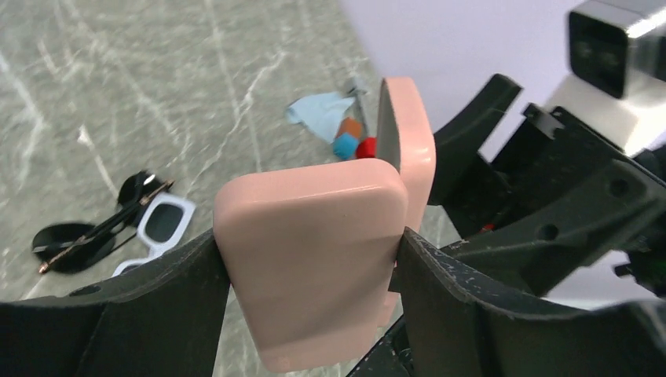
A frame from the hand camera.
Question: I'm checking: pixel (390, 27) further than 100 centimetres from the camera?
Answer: no

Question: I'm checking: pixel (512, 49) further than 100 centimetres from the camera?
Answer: no

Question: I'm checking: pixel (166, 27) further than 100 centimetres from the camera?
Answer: no

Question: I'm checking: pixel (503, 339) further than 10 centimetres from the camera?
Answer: no

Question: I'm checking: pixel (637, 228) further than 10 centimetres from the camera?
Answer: yes

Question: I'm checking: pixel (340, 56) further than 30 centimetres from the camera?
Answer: yes

